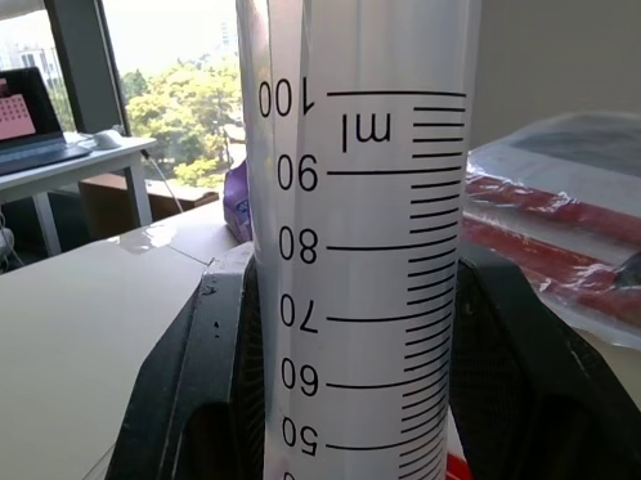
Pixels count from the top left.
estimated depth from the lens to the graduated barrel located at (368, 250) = 0.069m
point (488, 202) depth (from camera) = 0.373m
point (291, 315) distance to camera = 0.075m
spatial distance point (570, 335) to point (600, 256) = 0.282m
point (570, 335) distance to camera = 0.069m
